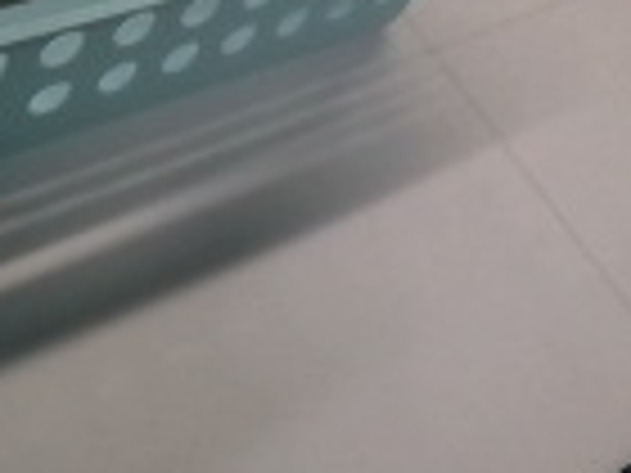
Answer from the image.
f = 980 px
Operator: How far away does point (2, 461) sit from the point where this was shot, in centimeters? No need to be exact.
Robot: 17 cm
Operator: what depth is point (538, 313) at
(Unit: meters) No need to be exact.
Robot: 0.22 m
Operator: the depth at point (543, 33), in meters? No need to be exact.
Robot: 0.27 m
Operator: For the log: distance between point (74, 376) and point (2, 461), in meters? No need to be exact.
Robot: 0.02 m
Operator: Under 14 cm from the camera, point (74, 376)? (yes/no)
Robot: no
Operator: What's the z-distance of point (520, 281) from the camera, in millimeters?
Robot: 227 mm
